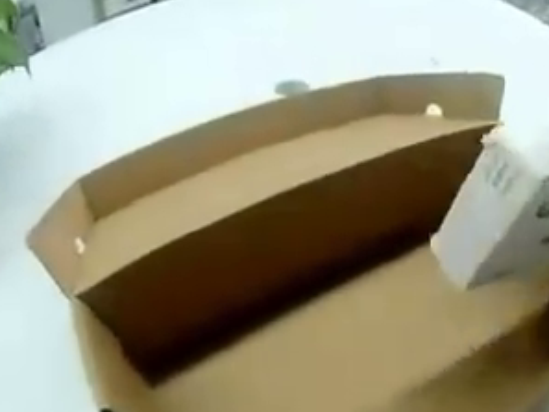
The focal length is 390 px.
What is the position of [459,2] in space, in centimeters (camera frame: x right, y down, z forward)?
(37.3, -49.6, 75.1)

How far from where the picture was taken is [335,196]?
0.741ft

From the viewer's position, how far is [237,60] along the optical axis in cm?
52.8

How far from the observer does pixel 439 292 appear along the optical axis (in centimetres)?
24.9

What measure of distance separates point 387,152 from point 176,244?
12.8cm

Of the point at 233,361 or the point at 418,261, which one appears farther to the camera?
the point at 418,261

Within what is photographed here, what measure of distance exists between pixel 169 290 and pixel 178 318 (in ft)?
0.080

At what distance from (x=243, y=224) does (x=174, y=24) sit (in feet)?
2.057

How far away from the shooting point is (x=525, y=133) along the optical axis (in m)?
0.114

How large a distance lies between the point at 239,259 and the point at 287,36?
1.524 ft

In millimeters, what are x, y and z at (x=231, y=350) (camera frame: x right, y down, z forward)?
(-30, 89, 238)

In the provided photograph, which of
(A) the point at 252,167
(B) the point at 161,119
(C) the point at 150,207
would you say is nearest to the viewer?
(C) the point at 150,207

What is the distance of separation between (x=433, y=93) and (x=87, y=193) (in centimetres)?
30.5

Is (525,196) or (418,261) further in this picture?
(418,261)

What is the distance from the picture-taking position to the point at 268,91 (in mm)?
455

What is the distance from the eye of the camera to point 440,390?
0.201m

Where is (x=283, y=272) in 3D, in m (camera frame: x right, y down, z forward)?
(0.006, 0.041, 0.244)

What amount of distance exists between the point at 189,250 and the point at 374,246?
0.135m

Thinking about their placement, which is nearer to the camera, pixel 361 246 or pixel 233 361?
pixel 233 361

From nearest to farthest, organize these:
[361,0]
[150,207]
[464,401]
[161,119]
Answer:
[464,401] → [150,207] → [161,119] → [361,0]

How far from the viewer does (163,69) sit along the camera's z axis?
0.539 m

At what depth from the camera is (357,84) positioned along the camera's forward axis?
0.370 meters

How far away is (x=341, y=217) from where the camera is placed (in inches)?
9.38
